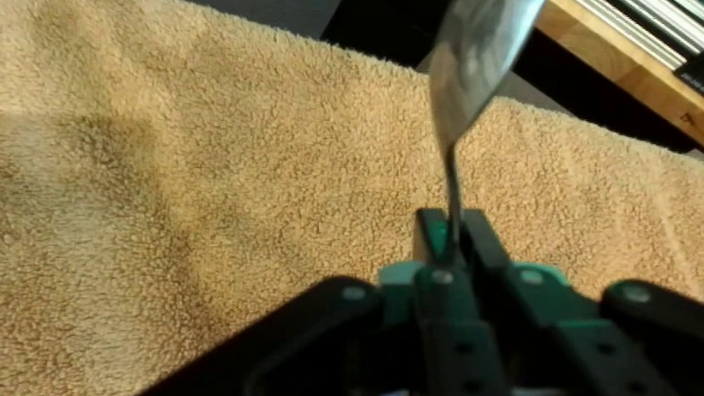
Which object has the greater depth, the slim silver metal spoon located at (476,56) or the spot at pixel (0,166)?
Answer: spot at pixel (0,166)
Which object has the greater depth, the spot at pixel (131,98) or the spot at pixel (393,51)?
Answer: spot at pixel (393,51)
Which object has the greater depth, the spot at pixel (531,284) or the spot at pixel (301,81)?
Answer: spot at pixel (301,81)
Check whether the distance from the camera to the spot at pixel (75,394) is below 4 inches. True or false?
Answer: false
